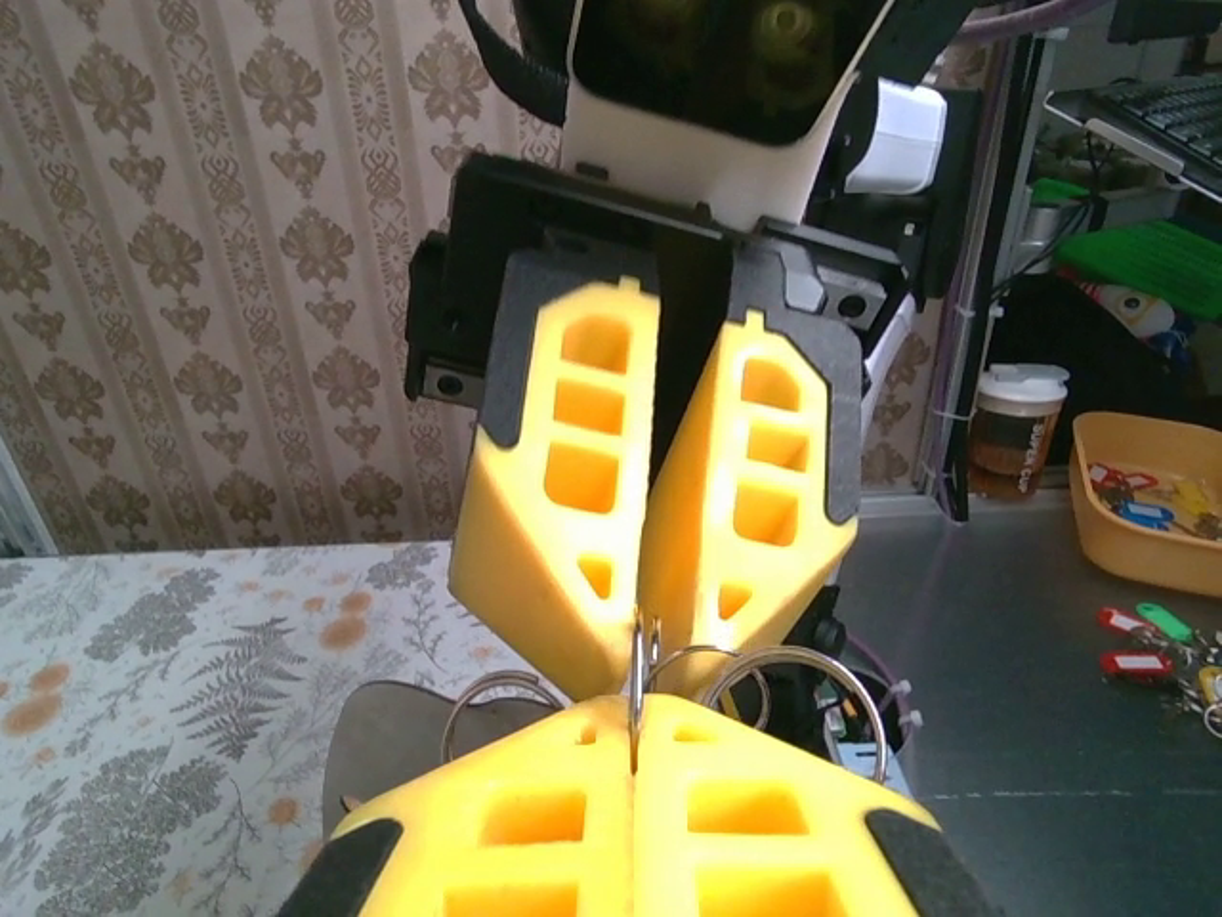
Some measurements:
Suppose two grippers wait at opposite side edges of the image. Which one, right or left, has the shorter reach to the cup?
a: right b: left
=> a
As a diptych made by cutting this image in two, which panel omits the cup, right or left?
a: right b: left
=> b
